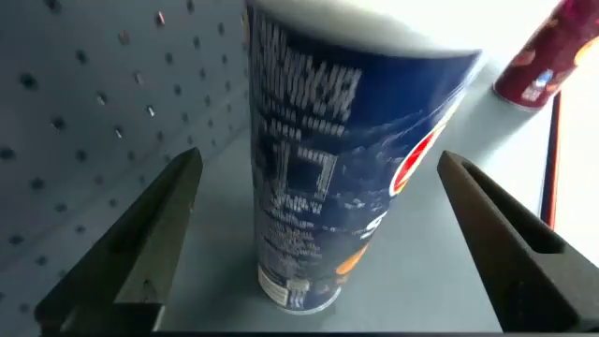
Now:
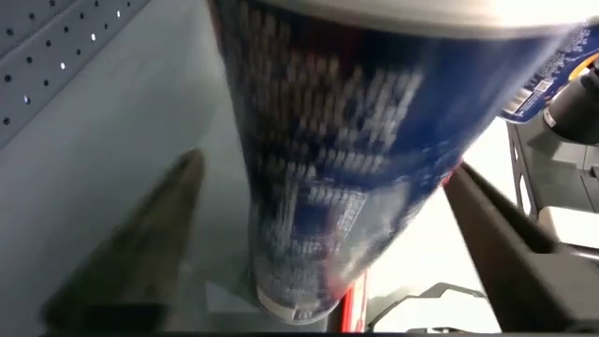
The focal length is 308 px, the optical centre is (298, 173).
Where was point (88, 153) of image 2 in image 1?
[250, 208]
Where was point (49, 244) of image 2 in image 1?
[204, 302]
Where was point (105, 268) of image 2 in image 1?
on the gripper
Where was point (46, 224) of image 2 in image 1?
[204, 277]
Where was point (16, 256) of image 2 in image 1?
[175, 303]
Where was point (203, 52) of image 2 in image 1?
hidden
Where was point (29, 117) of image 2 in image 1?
[207, 156]
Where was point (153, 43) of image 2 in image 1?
hidden
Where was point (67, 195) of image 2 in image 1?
[227, 250]
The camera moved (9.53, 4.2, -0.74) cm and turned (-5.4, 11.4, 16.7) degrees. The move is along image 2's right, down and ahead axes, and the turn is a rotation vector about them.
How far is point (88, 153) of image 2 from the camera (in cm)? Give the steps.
Match in image 1: (250, 208)
Lens distortion: small
With the camera's turn undone = (250, 208) rotated by (5.4, -11.4, -16.7) degrees = (195, 202)
Parallax in x = 195 - 88 = 107 px
Pixels from centre = 195 - 298 = -103 px
Depth = (focal length * move right - pixels from centre * move ahead) / parallax = (308 * 9.53 - (-103) * (-0.74)) / 107 = (2935.24 - 76.22) / 107 = 2859.02 / 107 = 26.7 cm
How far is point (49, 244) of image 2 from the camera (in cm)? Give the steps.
Match in image 1: (204, 302)
Lens distortion: small
With the camera's turn undone = (204, 302) rotated by (5.4, -11.4, -16.7) degrees = (178, 308)
Parallax in x = 178 - 49 = 129 px
Pixels from centre = 178 - 298 = -120 px
Depth = (focal length * move right - pixels from centre * move ahead) / parallax = (308 * 9.53 - (-120) * (-0.74)) / 129 = (2935.24 - 88.8) / 129 = 2846.44 / 129 = 22.1 cm
